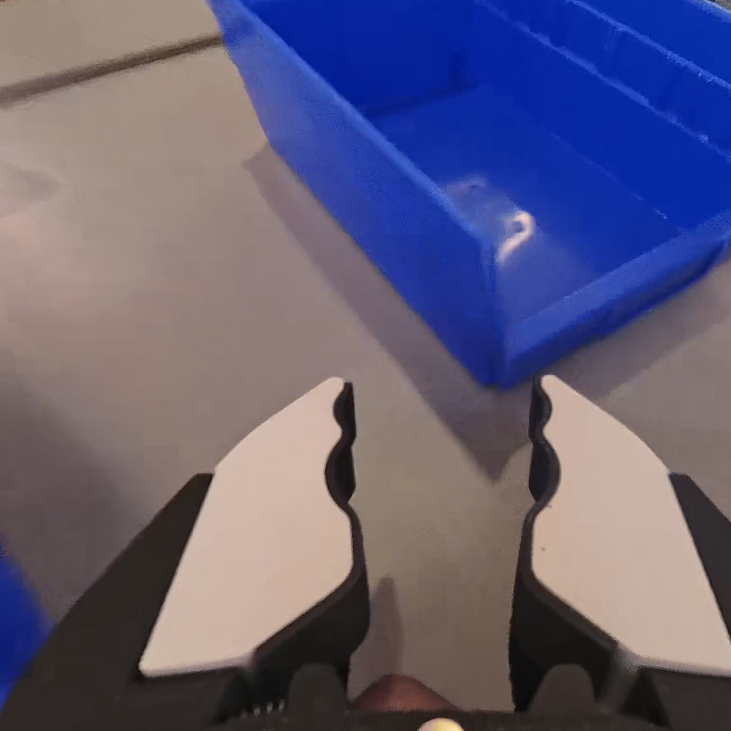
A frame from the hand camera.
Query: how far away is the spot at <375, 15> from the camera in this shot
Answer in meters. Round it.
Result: 0.37 m.
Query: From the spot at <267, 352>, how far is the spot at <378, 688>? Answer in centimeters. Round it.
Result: 17 cm.
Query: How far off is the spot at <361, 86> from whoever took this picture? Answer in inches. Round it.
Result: 15 in.
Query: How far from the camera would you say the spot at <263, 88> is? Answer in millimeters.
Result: 310 mm.
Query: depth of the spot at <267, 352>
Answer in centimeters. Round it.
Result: 27 cm.
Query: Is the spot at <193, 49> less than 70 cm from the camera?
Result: Yes.
